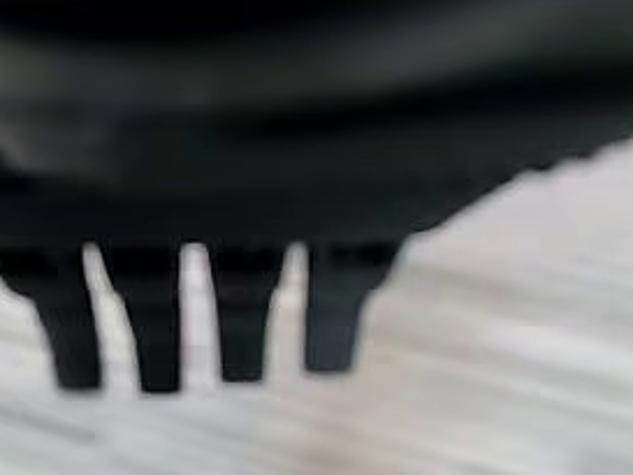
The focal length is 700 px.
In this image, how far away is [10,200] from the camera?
0.066m

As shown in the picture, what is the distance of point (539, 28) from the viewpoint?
5.8cm

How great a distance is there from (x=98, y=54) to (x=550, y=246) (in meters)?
0.635

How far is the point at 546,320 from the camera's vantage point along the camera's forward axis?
24.47 inches

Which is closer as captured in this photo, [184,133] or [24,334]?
[184,133]

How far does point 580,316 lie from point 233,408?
1.016ft

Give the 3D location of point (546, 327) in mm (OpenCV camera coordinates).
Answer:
(195, 80, 620)

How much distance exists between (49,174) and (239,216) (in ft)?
0.062

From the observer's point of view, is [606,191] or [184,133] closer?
[184,133]

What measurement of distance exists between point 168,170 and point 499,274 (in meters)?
0.604

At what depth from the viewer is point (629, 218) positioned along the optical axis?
2.158ft

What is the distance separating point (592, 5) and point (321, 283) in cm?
6.0

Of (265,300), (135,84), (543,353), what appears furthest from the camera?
(543,353)

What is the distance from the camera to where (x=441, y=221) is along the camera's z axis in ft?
0.263

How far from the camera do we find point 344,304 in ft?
0.385

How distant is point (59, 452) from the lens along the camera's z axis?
60.7 cm

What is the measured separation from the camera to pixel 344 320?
0.123 m

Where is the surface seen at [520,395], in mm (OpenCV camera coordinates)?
(173, 134, 600)

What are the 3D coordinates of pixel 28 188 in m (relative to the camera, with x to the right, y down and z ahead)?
(-0.027, -0.005, 0.065)

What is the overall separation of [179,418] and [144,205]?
0.583 meters

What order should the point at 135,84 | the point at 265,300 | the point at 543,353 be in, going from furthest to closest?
the point at 543,353, the point at 265,300, the point at 135,84

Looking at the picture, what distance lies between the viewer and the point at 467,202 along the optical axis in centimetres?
7.7
